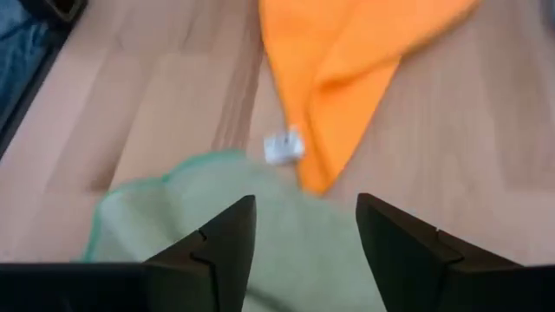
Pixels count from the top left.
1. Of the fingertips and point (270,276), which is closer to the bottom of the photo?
Point (270,276)
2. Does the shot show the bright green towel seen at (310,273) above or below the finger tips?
Below
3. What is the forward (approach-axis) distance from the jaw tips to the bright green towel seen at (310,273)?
42 mm
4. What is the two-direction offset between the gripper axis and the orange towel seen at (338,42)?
41 mm right and 65 mm up
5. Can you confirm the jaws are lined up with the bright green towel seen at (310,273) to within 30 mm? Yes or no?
No
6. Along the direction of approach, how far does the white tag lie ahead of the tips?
105 mm
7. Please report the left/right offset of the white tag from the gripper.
7 mm left
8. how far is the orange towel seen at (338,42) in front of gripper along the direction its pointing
171 mm
